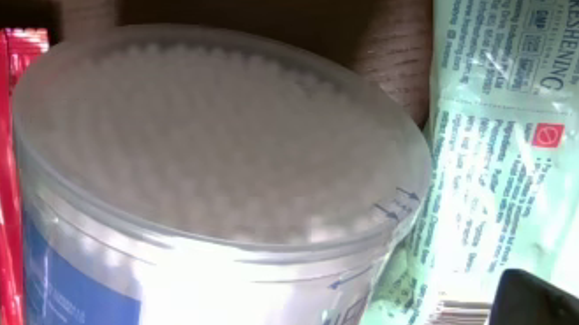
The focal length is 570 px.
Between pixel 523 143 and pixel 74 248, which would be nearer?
pixel 74 248

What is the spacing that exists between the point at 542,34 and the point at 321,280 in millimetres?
64

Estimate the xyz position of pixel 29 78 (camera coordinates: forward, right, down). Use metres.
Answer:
(0.102, -0.050, -0.016)

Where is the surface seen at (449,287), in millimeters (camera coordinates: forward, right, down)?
(146, 37, 29)

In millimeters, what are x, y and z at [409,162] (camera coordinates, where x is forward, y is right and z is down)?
(108, 21, 0)

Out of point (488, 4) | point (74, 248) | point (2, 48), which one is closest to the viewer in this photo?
point (74, 248)

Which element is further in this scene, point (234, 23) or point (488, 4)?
point (234, 23)

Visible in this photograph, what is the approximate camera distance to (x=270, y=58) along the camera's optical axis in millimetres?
133

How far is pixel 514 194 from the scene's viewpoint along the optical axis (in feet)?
0.430

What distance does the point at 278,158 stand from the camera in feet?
0.326

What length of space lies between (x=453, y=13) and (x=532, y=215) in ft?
0.159

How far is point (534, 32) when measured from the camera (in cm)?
11.4

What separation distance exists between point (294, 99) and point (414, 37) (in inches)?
1.69

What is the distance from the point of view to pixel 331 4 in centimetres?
14.0

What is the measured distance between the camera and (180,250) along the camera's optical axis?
8.1cm

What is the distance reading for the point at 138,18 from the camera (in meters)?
0.143

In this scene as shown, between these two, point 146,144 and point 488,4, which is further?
point 488,4

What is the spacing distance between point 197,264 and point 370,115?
2.07 inches

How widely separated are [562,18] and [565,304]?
0.054m

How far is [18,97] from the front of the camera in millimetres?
98

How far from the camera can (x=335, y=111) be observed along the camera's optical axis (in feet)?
0.384

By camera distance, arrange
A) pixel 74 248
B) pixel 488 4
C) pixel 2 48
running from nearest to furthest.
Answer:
pixel 74 248
pixel 488 4
pixel 2 48

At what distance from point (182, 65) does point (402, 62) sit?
2.28 inches
